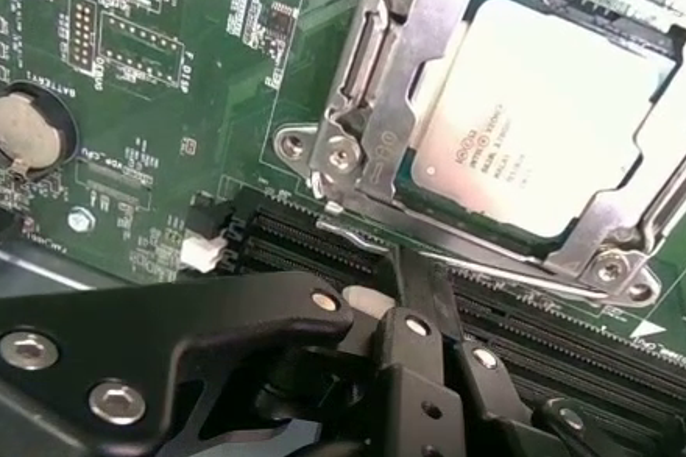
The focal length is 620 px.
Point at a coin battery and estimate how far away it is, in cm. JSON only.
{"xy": [27, 130], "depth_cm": 15.7}
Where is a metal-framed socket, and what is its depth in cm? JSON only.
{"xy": [339, 117], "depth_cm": 14.1}
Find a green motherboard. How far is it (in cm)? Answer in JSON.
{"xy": [170, 39], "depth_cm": 14.3}
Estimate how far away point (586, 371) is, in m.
0.17
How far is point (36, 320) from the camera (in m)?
0.08
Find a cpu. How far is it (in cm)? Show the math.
Position in the image: (541, 109)
Edge pixels: (496, 220), (572, 24)
Span in the image = √((572 − 496)² + (220 − 24)²) = 210 px
Real span ≈ 4.4 cm
Depth = focal length × real span ÷ span in the image = 620 × 4.4 ÷ 210 = 13.0 cm
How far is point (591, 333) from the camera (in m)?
0.17
